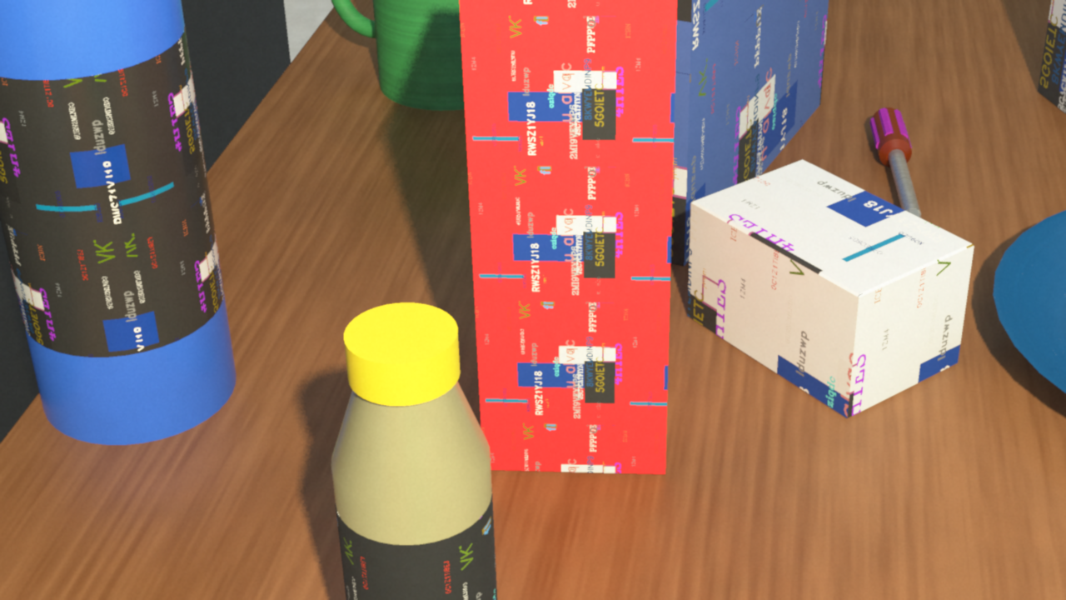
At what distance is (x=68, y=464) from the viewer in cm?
59.1

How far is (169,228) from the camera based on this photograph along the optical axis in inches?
22.33

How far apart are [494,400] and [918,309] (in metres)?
0.17

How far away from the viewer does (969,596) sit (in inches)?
20.41

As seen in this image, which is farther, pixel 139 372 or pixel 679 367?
pixel 679 367

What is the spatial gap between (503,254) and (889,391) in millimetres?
175

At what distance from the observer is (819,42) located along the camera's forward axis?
2.682 feet

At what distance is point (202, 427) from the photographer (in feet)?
2.00

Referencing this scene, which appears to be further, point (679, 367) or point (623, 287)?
point (679, 367)

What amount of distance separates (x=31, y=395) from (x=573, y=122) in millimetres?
531

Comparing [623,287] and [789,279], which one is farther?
[789,279]

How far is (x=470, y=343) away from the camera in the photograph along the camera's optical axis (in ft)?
2.15

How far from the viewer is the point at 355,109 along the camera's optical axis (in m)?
0.86

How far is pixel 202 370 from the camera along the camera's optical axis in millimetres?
604

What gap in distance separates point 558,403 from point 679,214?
158 millimetres

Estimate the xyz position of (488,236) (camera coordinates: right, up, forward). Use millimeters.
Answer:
(-15, 21, 530)

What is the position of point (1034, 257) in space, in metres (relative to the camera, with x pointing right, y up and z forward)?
(0.211, 0.018, 0.665)
